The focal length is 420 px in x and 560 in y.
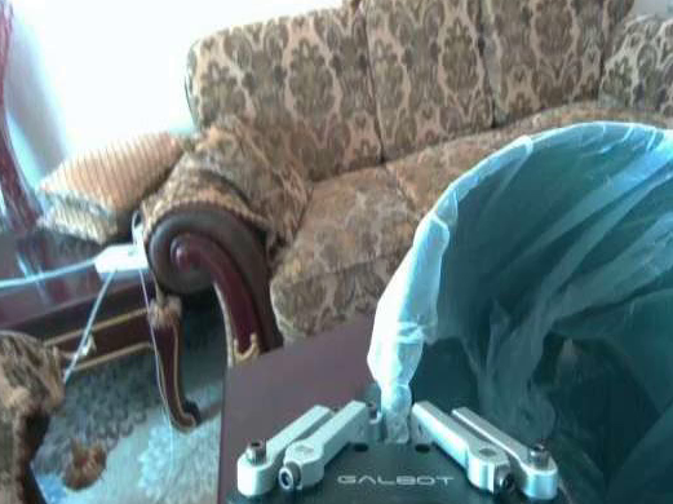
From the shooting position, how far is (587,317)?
285mm

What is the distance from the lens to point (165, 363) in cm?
144.7

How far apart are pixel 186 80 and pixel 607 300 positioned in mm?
1729

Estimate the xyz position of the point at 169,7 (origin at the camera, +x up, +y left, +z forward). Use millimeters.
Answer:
(795, 719, 1867)

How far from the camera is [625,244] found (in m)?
0.253

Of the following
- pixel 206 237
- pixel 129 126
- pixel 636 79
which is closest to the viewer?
pixel 206 237

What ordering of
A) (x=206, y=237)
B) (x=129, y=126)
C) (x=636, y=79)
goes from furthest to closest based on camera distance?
(x=129, y=126) → (x=636, y=79) → (x=206, y=237)

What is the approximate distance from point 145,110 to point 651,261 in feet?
6.842

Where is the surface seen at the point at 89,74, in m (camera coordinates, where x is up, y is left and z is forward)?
(0.580, 1.072, 1.895)

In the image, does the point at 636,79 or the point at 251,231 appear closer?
the point at 251,231

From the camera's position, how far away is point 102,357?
1399mm

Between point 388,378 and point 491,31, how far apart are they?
191.4cm

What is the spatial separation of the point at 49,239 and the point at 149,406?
2.091ft

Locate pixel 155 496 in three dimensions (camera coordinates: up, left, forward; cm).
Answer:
(-59.9, 58.8, 139.6)

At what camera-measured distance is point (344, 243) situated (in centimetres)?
134.6

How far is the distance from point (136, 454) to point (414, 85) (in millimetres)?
1534

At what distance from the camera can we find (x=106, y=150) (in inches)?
66.43

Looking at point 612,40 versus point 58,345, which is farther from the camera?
point 612,40

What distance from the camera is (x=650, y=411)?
0.268 meters

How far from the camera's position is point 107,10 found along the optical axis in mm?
1836

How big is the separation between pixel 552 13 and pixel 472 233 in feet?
6.409

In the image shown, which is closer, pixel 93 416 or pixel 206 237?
pixel 206 237

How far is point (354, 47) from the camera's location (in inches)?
69.54
